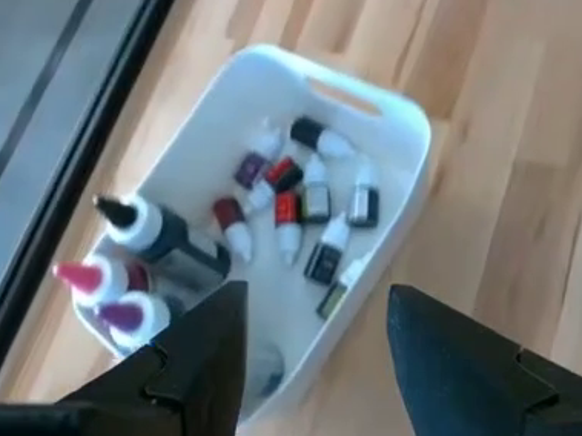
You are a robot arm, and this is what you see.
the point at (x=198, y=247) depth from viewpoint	12 in
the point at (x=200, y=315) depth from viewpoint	3 in
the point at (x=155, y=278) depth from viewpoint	12 in
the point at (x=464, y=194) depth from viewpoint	12 in
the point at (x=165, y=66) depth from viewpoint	17 in
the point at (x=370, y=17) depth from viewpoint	15 in
